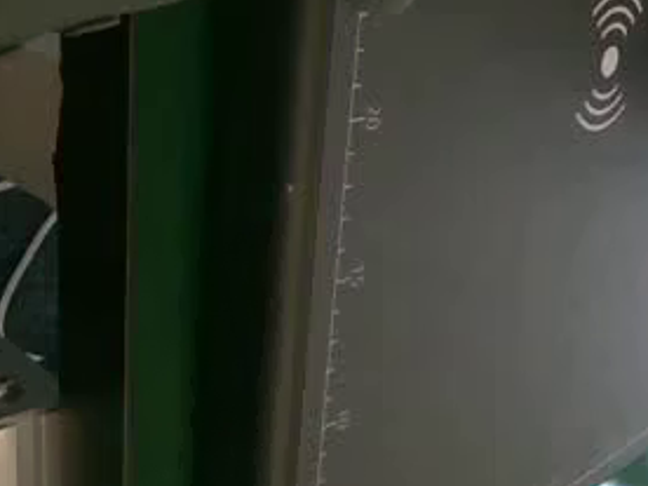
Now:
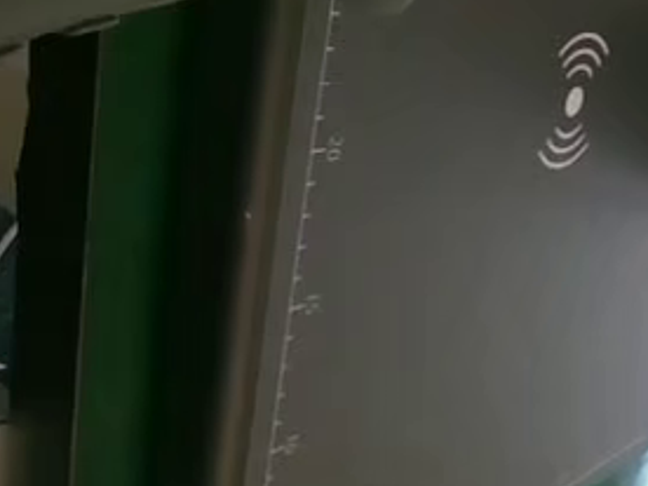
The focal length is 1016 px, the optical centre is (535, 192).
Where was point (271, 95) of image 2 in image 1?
[308, 64]
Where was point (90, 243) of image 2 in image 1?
[132, 223]
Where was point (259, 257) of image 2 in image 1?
[303, 230]
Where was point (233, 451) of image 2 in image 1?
[286, 428]
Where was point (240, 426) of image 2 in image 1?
[292, 402]
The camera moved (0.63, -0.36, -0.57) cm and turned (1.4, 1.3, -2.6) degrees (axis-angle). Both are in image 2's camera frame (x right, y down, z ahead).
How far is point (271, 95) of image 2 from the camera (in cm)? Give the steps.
In image 1: (308, 64)
Lens distortion: small
Without the rotation = (308, 64) rotated by (-1.4, -1.3, 2.6) degrees = (290, 78)
Disparity in x = 290 - 271 = 19 px
Pixels from centre = 290 - 535 = -245 px
Depth = (focal length × move right - pixels from centre × move ahead) / disparity = (1016 × 0.63 - (-245) × (-0.57)) / 19 = (640.08 - 139.65) / 19 = 500.43 / 19 = 26.3 cm
